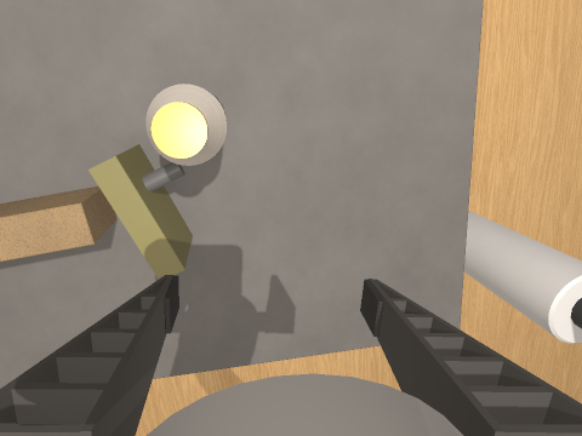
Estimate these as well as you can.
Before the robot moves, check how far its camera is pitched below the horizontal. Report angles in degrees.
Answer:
70
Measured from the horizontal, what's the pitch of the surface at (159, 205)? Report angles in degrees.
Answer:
90
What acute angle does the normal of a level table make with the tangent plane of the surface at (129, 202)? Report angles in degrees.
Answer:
90
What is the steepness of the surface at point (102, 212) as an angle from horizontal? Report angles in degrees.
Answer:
90
